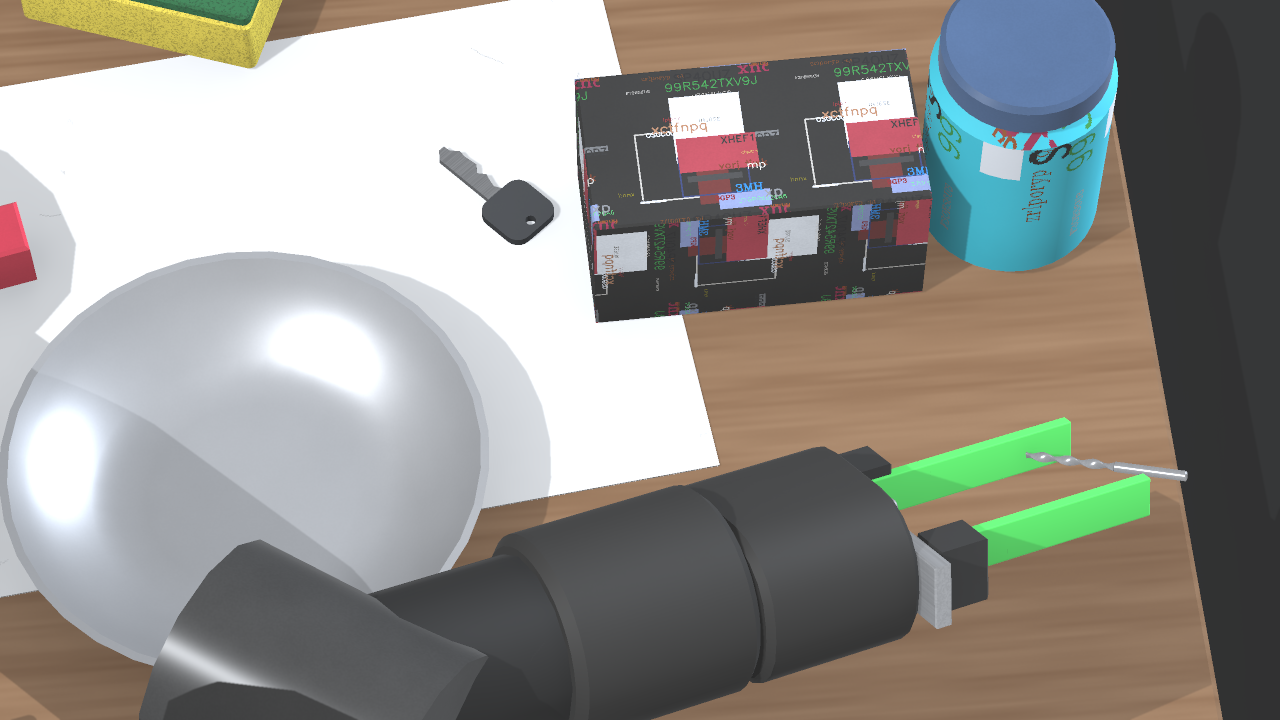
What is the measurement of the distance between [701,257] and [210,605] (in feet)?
1.130

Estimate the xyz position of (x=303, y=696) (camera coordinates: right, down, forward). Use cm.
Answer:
(-9.6, 9.6, 114.2)

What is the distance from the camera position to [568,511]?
1.438 m

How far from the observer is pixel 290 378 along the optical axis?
1461 mm

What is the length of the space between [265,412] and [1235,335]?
0.376 meters

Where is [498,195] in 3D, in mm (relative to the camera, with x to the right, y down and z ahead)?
(-53, -62, 1504)

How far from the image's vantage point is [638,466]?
144.7cm

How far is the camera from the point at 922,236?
4.763 feet

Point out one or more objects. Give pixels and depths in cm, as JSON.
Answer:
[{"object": "box", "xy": [752, 185], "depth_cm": 143.3}, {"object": "key", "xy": [503, 202], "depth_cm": 150.2}]

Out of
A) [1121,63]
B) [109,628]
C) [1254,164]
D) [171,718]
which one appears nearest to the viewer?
[171,718]

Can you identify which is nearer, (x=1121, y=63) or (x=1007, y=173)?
(x=1007, y=173)

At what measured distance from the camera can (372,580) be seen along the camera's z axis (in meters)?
1.413

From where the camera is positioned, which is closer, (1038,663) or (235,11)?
(1038,663)

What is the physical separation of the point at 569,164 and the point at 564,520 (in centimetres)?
33.2

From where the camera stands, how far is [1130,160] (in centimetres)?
174.8

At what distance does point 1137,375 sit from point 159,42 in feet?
1.298

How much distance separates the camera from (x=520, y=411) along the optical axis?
1.459m

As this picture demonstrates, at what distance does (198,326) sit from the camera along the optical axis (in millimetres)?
1461
